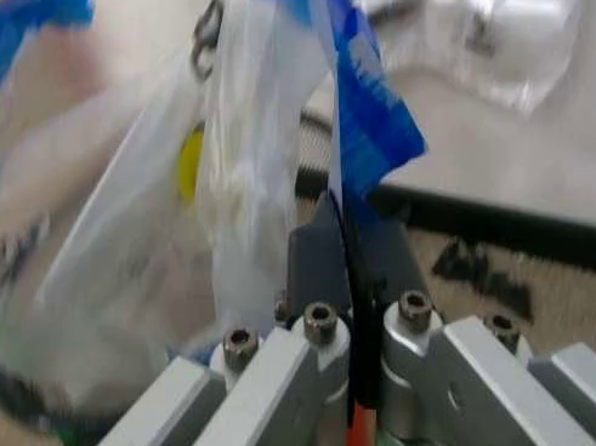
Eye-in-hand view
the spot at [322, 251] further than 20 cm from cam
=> nope
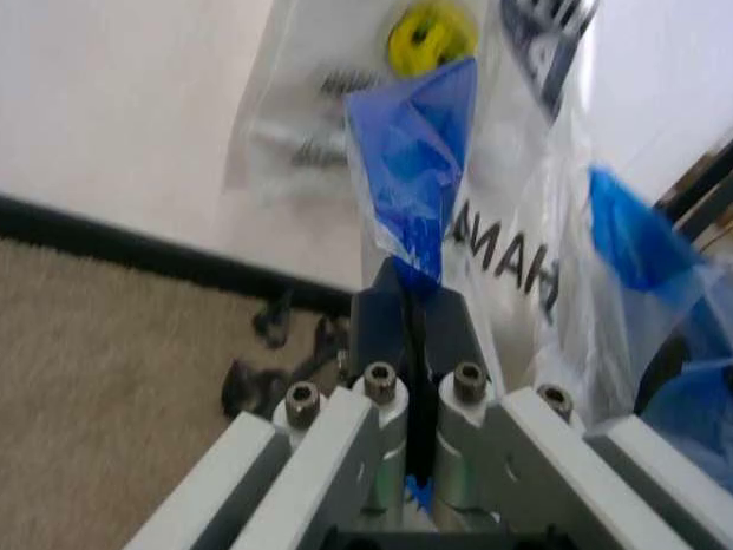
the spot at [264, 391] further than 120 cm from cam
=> nope
